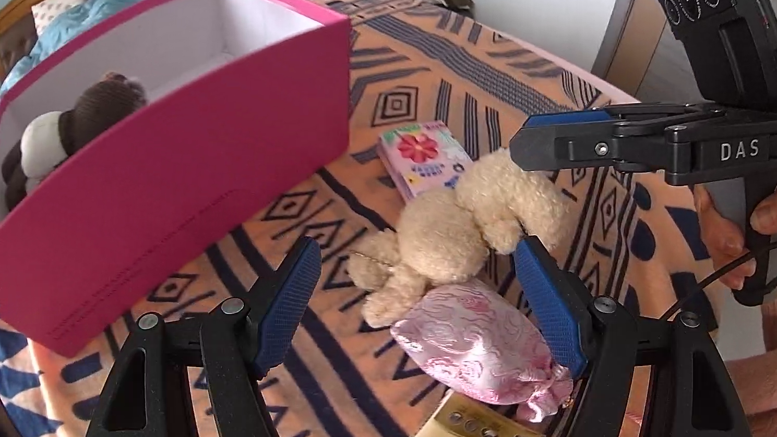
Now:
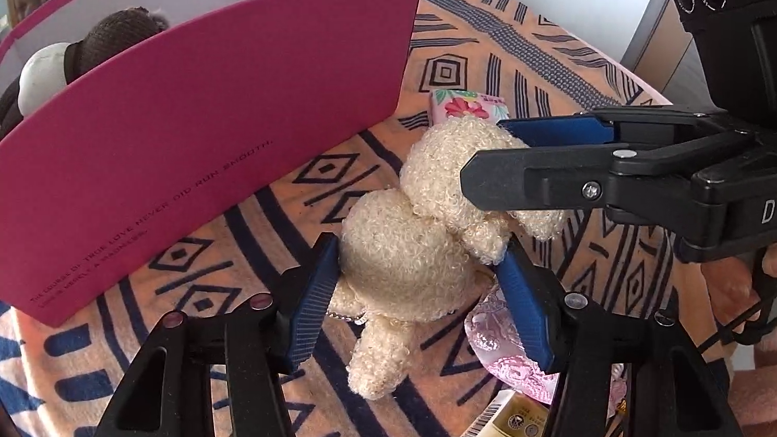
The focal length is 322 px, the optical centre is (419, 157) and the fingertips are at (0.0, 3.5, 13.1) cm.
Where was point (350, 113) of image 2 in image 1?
[306, 155]
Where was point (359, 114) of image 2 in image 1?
[313, 156]
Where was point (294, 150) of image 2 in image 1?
[259, 193]
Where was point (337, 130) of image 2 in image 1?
[295, 172]
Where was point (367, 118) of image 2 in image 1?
[320, 158]
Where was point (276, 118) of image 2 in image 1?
[238, 169]
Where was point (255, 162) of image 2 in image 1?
[227, 206]
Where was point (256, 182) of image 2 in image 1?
[230, 222]
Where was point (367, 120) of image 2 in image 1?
[320, 160]
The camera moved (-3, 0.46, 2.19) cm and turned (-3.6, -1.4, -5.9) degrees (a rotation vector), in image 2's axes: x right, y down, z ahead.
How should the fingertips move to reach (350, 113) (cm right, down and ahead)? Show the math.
Same point in image 1: (306, 155)
Lens distortion: too large to triangulate
Depth ≈ 18.6 cm
Right of the camera = (x − centre x) × depth ÷ focal length = (350 − 419) × 18.6 ÷ 322 = -4.0 cm
Down from the camera = (y − centre y) × depth ÷ focal length = (113 − 157) × 18.6 ÷ 322 = -2.5 cm
From the fingertips = (right, down, depth) − fingertips = (-4.0, -2.5, 18.6) − (0.0, 3.5, 13.1) = (-4.0, -6.0, 5.5) cm
Between the fingers? no
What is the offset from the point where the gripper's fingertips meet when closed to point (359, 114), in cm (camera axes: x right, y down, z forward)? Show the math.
Same point in image 1: (313, 156)
Lens distortion: too large to triangulate
Depth ≈ 19.3 cm
Right of the camera = (x − centre x) × depth ÷ focal length = (359 − 419) × 19.3 ÷ 322 = -3.6 cm
Down from the camera = (y − centre y) × depth ÷ focal length = (114 − 157) × 19.3 ÷ 322 = -2.6 cm
From the fingertips = (right, down, depth) − fingertips = (-3.6, -2.6, 19.3) − (0.0, 3.5, 13.1) = (-3.6, -6.1, 6.2) cm
Between the fingers? no
